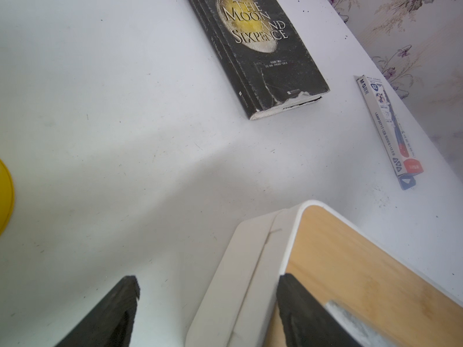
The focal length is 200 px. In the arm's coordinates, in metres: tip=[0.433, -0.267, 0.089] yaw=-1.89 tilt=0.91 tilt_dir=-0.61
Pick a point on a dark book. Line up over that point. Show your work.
Dark book: pixel (276, 78)
Going straight down, the gripper lands at: (177, 273)
Offset right in the image ~ 0.114 m
Offset up in the image ~ 0.218 m
Image right, in the arm's axes = (cos(yaw), sin(yaw)) = (cos(-1.89), sin(-1.89)) = (-0.314, -0.949)
Image up, in the arm's axes = (-sin(yaw), cos(yaw)) = (0.949, -0.314)
Move = offset right * image right + offset up * image up = 0.114 * (-0.314, -0.949) + 0.218 * (0.949, -0.314) = (0.171, -0.177) m
Goal = tip + move = (0.433, -0.267) + (0.171, -0.177) = (0.604, -0.444) m
Distance to move = sqrt(0.171**2 + (-0.177)**2) = 0.246 m
Lined up already (within 0.02 m)? 0.246 >= 0.02, so no
